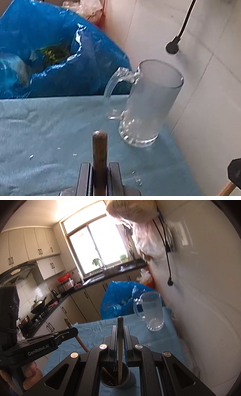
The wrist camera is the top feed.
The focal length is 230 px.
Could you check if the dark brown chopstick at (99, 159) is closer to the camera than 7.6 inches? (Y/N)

Y

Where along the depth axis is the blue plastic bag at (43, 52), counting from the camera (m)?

about 0.693 meters

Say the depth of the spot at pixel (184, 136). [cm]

about 60.4 centimeters

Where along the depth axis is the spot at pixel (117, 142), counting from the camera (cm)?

about 42.7 centimeters

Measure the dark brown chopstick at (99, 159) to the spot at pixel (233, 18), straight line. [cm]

about 45.1 centimeters

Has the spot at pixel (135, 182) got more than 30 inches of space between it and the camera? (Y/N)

N

